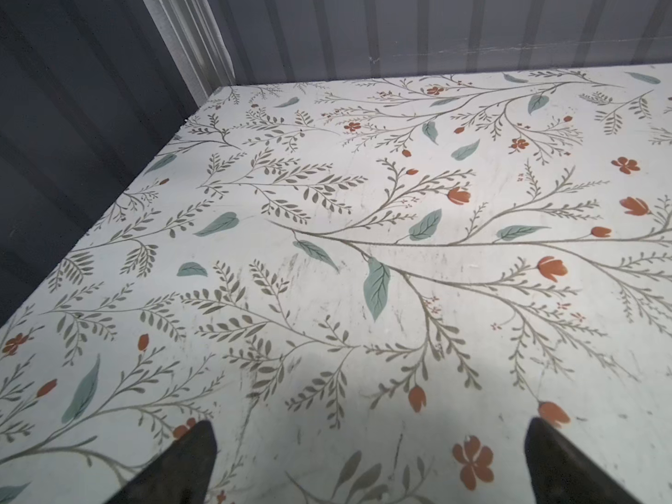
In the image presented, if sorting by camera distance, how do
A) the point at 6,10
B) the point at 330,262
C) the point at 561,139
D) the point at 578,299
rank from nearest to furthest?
1. the point at 578,299
2. the point at 330,262
3. the point at 561,139
4. the point at 6,10

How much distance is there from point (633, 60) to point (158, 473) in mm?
488

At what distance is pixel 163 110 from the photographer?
0.38 meters

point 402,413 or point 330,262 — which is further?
point 330,262

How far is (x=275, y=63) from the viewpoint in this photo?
41.5 centimetres

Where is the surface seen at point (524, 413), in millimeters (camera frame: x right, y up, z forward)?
(81, -65, 124)

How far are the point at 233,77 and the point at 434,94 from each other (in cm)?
28.3

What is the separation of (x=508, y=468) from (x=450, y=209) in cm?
14.0

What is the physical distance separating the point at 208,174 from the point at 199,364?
166 millimetres

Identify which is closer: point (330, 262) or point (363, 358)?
point (363, 358)

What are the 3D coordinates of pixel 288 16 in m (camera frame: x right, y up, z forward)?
(-0.052, 0.253, 0.371)

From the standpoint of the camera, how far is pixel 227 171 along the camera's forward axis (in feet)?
0.93

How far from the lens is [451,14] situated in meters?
0.32

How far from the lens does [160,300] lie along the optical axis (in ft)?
0.68

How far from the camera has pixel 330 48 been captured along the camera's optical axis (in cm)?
38.3

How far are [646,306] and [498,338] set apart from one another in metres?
0.08

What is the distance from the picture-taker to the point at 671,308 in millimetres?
134

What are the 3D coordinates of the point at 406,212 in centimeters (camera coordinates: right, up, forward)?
(4.9, 2.5, 20.9)

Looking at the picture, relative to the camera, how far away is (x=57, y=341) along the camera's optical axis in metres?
0.20

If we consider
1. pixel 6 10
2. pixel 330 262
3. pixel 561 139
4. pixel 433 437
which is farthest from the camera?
pixel 6 10

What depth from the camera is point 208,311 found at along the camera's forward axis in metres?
0.19

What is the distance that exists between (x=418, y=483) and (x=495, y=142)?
0.23 meters

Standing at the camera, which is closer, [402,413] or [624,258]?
[402,413]
